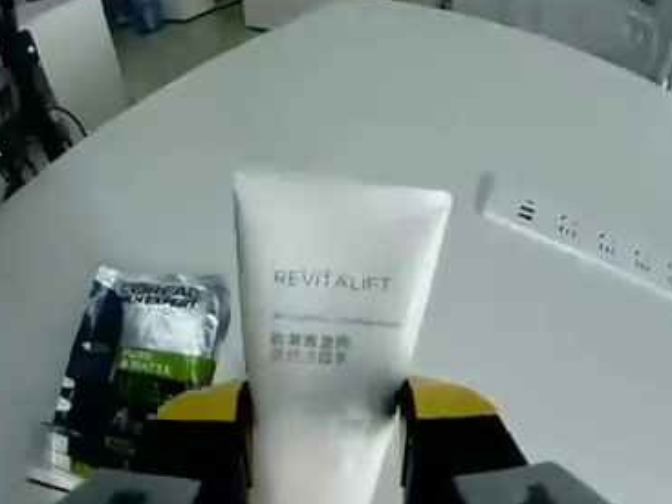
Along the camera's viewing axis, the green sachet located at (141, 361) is 8.7 in out.
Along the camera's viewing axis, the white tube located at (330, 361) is 3.8 in out.
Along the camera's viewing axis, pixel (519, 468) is 2.6 in out.
